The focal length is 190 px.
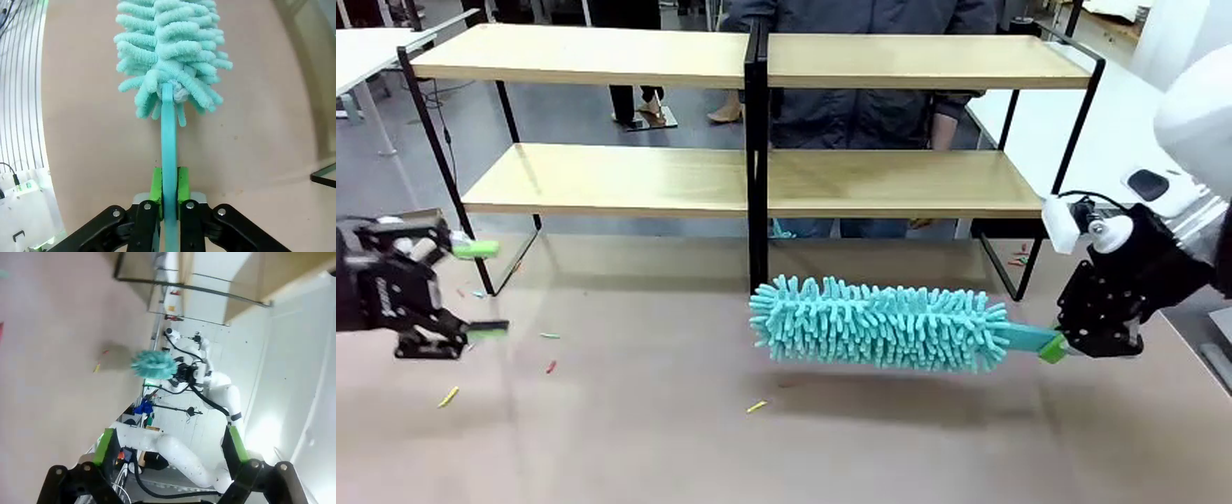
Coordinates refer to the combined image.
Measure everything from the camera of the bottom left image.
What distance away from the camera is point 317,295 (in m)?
1.69

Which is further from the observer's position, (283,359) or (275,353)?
(275,353)

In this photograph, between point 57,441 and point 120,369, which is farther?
point 120,369

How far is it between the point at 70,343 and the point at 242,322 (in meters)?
3.24

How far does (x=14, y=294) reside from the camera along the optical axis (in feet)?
0.46

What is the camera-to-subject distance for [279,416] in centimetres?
232.5

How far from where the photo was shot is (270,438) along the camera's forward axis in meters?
2.43

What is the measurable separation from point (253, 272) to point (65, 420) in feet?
1.71

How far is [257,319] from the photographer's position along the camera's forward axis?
9.811ft

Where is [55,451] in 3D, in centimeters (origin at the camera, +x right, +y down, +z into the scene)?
(-20.1, 12.8, 28.5)

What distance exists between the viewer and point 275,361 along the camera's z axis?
8.804 ft

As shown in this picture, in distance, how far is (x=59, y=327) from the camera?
243 millimetres

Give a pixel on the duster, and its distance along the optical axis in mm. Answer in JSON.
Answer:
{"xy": [153, 364], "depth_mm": 428}

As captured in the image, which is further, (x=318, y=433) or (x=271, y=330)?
(x=271, y=330)

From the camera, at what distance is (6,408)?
0.16 m

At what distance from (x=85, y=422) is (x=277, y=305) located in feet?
11.21

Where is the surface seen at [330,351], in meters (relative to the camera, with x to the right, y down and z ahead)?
(1.726, -0.318, 1.479)

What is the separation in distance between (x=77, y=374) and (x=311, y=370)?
7.758 ft
